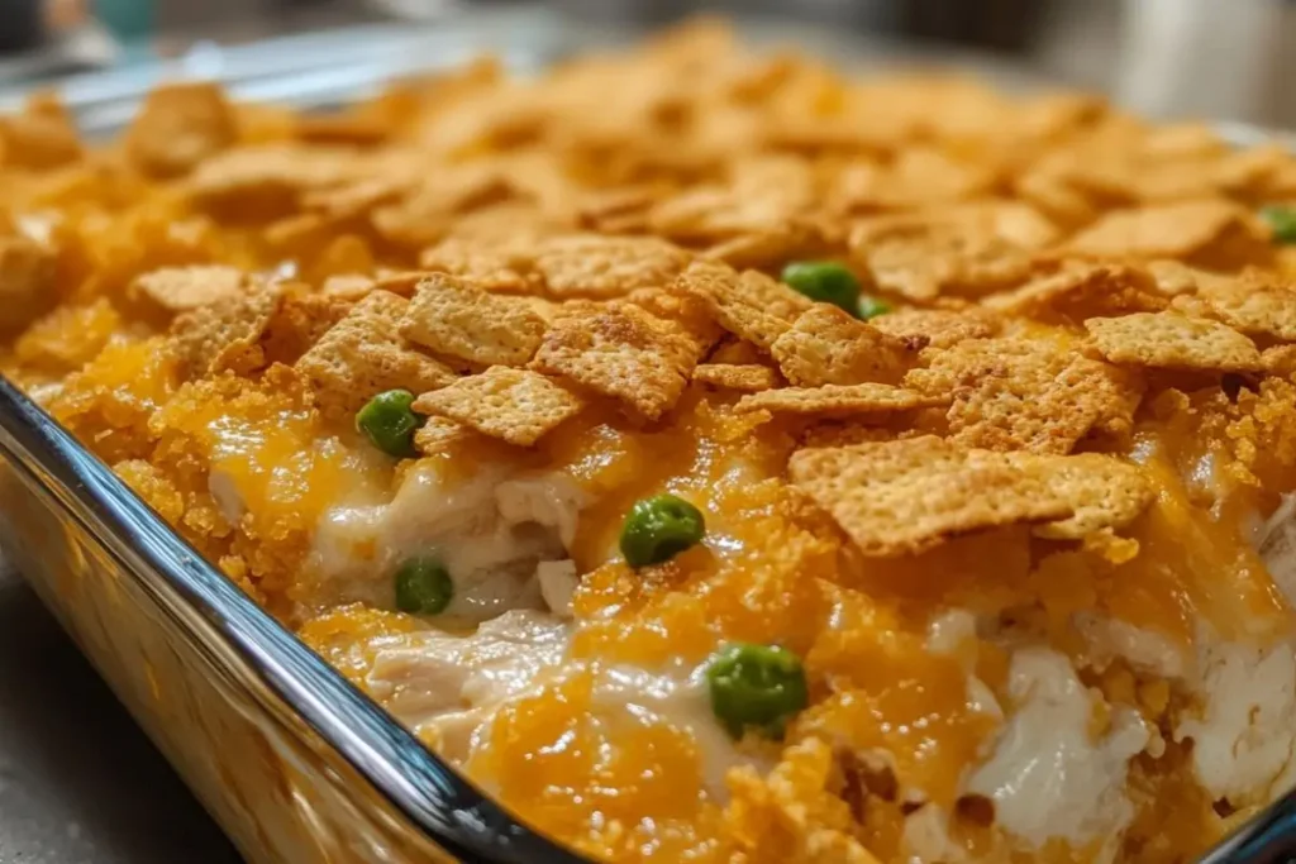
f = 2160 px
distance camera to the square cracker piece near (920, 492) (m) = 0.18
